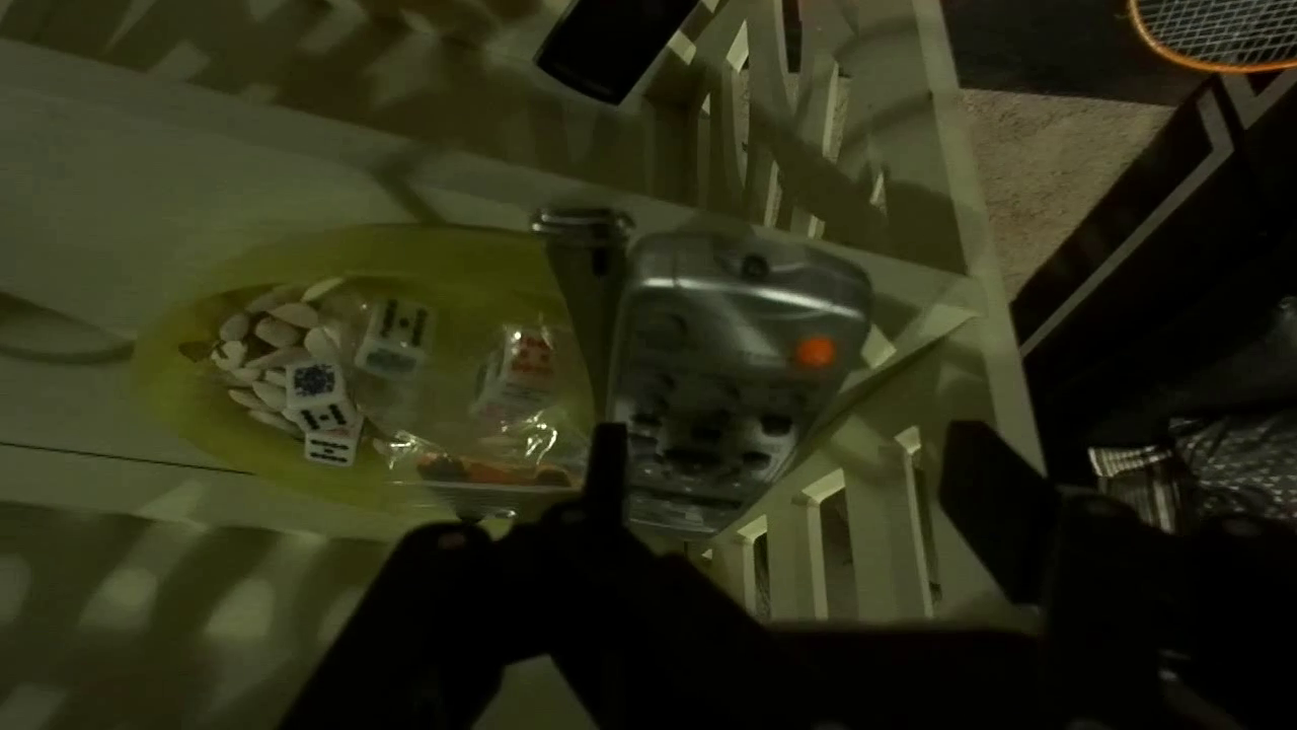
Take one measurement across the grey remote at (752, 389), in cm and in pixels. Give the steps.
Actual span ≈ 4.7 cm
Edge pixels: (608, 365), (831, 402)
Apparent span = √((831 - 608)² + (402 - 365)²) = 226 px
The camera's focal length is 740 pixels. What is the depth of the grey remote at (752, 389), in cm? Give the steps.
Distance = focal length × actual span / apparent span = 740 × 4.7 / 226 = 15.4 cm
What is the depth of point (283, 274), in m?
0.18
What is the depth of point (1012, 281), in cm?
153.1
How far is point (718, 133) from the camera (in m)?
0.47
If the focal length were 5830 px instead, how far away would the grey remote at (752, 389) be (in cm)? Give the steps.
Distance = focal length × actual span / apparent span = 5830 × 4.7 / 226 = 121.2 cm
